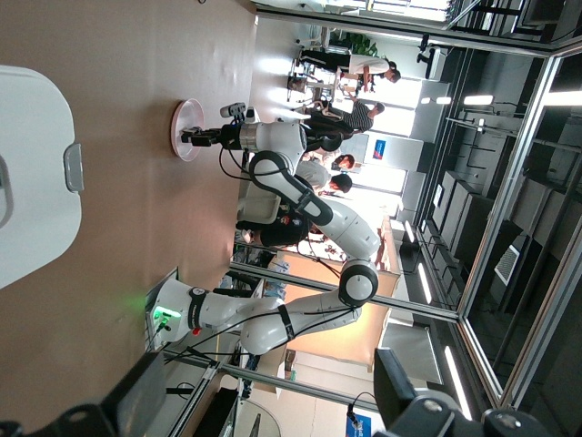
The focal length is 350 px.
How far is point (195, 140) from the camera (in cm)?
104.3
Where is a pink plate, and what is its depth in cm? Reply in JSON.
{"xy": [180, 126], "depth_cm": 101.3}
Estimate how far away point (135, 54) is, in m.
0.77
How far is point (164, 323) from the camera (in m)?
1.06
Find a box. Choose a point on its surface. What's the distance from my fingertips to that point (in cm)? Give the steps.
Where the fingertips would meet: pixel (271, 355), depth ~ 16.4 cm
Box: pixel (32, 173), depth ~ 40.4 cm
Forward = object depth - fingertip depth = 40.4 - 16.4 = 24.0 cm
Right of the fingertips ~ -29.3 cm
Down from the fingertips ~ -11.9 cm
Straight-line distance = sqrt(forward**2 + right**2 + down**2) = sqrt(24.0**2 + (-29.3)**2 + (-11.9)**2) = 39.7 cm
